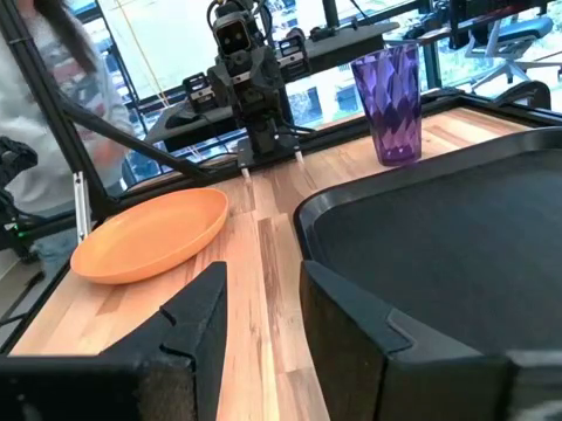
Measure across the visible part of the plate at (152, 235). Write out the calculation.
Physical size ≈ 24.2 cm
Edge pixels: (75, 272), (228, 204)
Apparent size = √((228 - 75)² + (272 - 204)²) = 167 px
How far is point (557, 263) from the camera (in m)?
0.304
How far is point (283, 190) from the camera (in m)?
0.626
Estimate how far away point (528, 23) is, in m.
2.933
